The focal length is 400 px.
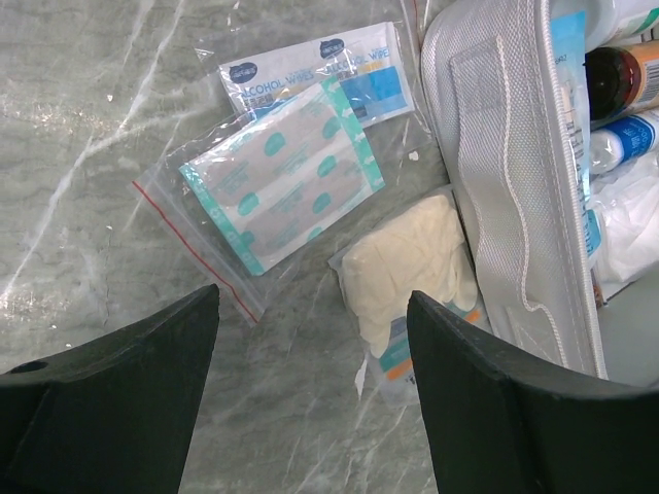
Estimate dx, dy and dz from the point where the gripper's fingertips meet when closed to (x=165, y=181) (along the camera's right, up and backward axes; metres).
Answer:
(-0.071, 0.050, -0.041)

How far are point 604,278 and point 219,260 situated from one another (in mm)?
303

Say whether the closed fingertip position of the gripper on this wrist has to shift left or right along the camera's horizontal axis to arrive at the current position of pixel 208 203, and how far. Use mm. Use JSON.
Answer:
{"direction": "left", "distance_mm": 51}

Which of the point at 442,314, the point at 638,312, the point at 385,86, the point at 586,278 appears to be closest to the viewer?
the point at 442,314

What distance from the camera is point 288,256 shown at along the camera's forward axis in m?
0.220

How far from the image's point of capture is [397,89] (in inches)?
9.03

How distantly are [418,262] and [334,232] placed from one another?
2.18 inches

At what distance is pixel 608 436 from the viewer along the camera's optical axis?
0.155ft

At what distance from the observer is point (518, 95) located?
186 millimetres

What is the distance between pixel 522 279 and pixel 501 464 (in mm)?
165

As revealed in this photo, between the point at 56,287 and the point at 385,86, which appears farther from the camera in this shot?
the point at 385,86

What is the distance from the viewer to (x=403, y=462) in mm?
271

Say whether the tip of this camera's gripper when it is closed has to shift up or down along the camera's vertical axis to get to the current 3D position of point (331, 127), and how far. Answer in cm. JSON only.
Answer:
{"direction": "up", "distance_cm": 7.9}

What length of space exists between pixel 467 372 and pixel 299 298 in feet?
0.487

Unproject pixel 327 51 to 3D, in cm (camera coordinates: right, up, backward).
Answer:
(0.0, 10.5, -21.3)

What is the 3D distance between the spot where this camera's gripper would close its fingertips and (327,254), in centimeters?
8.2

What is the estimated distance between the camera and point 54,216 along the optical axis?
0.174 meters

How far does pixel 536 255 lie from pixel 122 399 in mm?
201

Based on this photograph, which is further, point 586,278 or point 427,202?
point 427,202

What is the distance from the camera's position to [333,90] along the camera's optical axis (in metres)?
0.200

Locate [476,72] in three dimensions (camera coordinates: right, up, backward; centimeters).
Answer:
(7.5, 8.9, -20.1)

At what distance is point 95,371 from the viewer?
0.074m

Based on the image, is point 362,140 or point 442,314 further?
point 362,140

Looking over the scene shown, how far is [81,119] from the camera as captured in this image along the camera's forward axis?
0.174 meters

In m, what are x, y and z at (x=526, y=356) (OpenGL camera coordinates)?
(0.043, -0.023, -0.087)

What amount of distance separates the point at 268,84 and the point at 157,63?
0.052 m

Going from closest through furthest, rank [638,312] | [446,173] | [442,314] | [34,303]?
[442,314] < [34,303] < [446,173] < [638,312]
